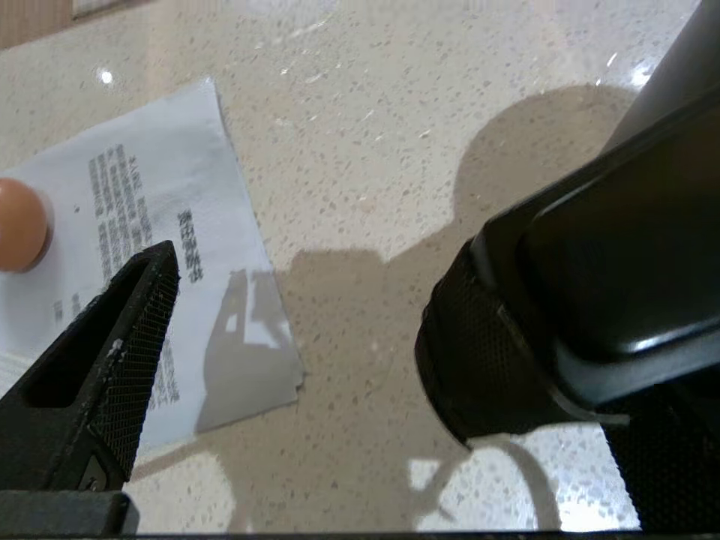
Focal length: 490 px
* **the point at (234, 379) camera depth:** 25.5 centimetres
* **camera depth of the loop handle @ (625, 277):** 6.2 centimetres
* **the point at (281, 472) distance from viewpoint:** 24.0 centimetres
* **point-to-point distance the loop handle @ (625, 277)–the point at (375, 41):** 28.8 centimetres
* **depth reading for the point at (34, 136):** 32.9 centimetres
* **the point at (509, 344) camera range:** 7.7 centimetres
